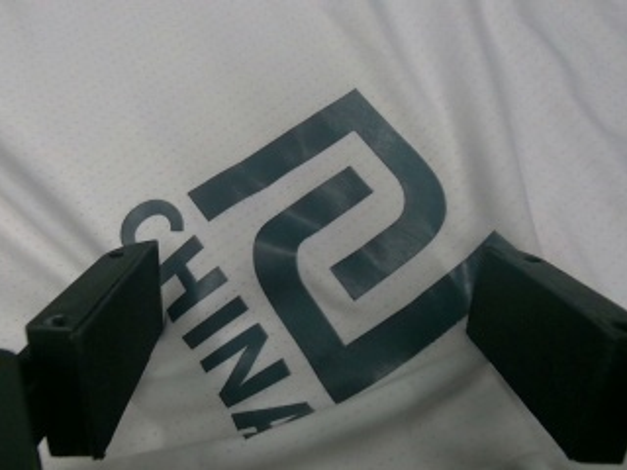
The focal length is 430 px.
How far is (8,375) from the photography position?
5.2 cm

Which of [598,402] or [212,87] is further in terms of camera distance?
[212,87]

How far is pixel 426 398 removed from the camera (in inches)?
3.65

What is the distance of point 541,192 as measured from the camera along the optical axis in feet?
0.408

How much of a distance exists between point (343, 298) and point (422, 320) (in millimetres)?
18

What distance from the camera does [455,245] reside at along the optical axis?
102 mm

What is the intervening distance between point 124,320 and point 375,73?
102mm

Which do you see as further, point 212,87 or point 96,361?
point 212,87

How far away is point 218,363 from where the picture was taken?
0.090 meters

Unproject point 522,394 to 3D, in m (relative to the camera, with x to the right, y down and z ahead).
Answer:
(0.037, 0.029, 0.080)

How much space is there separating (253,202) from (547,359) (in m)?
0.069

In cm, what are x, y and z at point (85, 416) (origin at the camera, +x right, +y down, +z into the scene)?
(-3.3, 2.6, 5.9)

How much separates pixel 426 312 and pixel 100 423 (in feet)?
0.224

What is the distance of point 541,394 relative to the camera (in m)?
0.075

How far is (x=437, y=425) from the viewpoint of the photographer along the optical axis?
0.302 ft

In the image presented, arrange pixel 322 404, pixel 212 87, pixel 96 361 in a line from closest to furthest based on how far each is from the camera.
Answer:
pixel 96 361 → pixel 322 404 → pixel 212 87

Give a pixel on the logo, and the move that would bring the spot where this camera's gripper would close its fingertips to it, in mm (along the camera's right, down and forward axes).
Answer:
(330, 243), offset (6, -4, -13)

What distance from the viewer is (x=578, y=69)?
0.140 m
